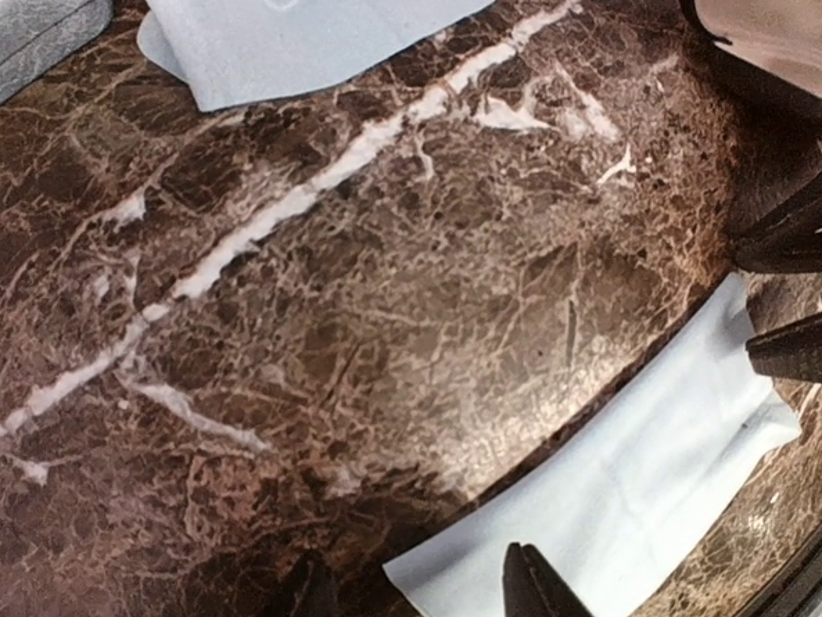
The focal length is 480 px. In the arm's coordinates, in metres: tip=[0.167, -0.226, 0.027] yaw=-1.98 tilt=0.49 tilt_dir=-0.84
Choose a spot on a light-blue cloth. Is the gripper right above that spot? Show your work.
Light-blue cloth: pixel (244, 43)
Spot straight below the gripper: (405, 536)
Error right in the image ≈ -0.037 m
Error up in the image ≈ 0.115 m
Image right, in the arm's axes = (cos(yaw), sin(yaw)) = (cos(-1.98), sin(-1.98)) = (-0.398, -0.917)
Image up, in the arm's axes = (-sin(yaw), cos(yaw)) = (0.917, -0.398)
Move = error right × image right + error up × image up = -0.037 × (-0.398, -0.917) + 0.115 × (0.917, -0.398) = (0.120, -0.012) m
New position = tip + move = (0.167, -0.226) + (0.120, -0.012) = (0.287, -0.238) m
Length of the move = √(0.120² + (-0.012)²) = 0.121 m
Lined up (within 0.02 m)? 0.121 ≥ 0.02, so no
